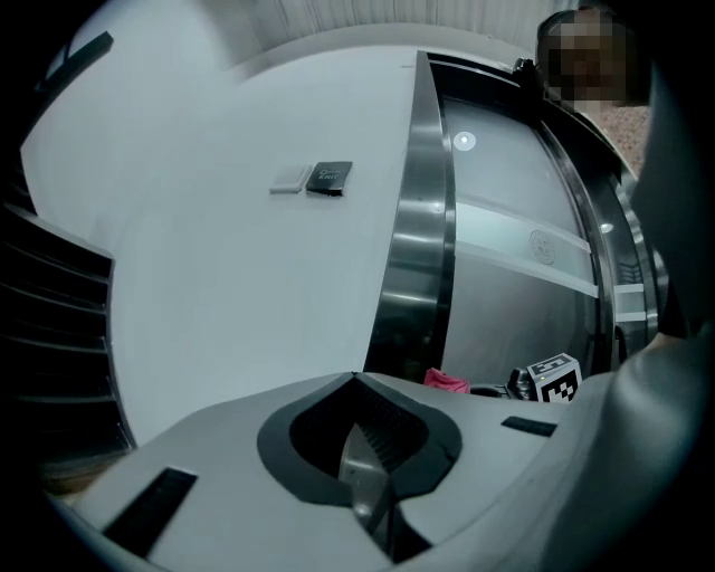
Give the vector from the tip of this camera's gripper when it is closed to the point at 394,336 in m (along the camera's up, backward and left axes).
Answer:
(-0.016, -0.095, -0.038)

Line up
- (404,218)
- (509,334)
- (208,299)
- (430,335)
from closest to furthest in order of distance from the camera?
1. (430,335)
2. (404,218)
3. (208,299)
4. (509,334)

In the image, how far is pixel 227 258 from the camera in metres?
0.329

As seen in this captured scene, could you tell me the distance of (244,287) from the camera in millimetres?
303

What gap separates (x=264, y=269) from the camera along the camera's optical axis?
306 mm

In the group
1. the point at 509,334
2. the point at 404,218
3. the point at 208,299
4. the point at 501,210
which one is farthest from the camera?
the point at 501,210

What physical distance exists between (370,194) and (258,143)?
51.0cm

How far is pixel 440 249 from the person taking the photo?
0.733ft

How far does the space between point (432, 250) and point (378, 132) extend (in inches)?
15.40

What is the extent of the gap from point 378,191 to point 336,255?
15.7 cm

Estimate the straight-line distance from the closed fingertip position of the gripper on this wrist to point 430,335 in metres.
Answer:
0.123

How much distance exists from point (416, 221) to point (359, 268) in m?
0.117

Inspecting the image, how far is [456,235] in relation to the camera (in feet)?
1.488

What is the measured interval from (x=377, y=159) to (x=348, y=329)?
370 millimetres

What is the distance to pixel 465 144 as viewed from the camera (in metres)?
0.549

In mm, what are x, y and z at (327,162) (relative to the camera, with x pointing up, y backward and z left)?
(279, -342, 72)

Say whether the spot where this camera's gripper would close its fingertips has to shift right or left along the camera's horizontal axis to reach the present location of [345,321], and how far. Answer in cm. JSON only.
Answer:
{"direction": "left", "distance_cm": 2.8}

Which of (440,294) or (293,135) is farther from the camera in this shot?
(293,135)

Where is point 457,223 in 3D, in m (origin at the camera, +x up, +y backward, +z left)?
(0.180, -0.463, -0.304)

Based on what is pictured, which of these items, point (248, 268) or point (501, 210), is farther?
point (501, 210)

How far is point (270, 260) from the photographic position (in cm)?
30.8

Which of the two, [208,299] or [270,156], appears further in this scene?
[270,156]

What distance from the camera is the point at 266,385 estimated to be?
24.6cm

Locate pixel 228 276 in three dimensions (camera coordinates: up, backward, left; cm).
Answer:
(1.2, -31.6, 28.5)

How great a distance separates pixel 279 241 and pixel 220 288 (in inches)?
6.89

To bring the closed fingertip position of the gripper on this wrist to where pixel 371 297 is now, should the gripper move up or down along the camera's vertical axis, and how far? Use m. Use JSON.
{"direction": "up", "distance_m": 0.029}

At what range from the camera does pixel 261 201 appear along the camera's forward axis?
1.166 ft
